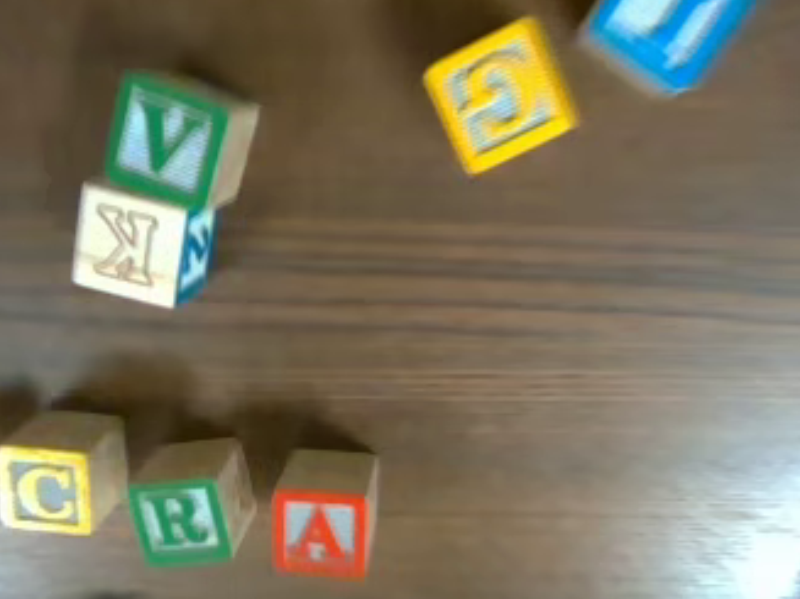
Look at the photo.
The cube at <500, 91> width?
1.2 inches.
